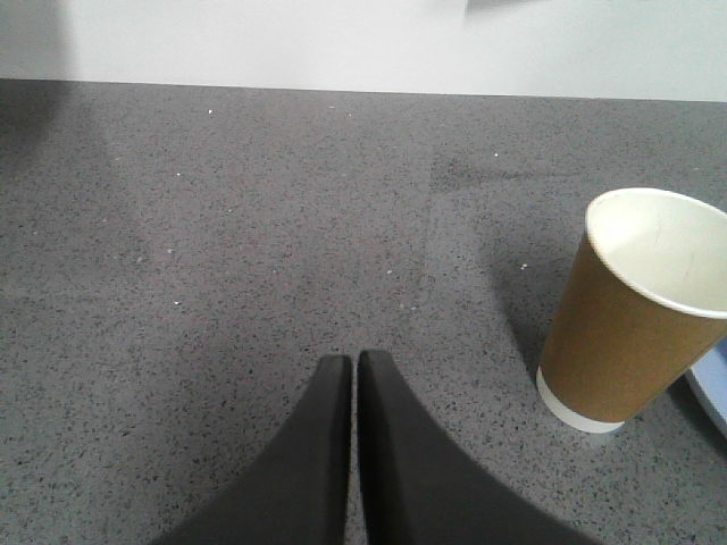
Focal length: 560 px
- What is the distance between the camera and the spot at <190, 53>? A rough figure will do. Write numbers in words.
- fifty-nine centimetres
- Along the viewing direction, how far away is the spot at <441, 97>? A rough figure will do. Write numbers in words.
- sixty-three centimetres
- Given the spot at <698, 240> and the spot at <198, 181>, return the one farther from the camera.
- the spot at <198, 181>
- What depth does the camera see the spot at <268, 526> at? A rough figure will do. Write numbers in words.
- six centimetres
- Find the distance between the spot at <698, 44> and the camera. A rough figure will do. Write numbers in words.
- sixty centimetres
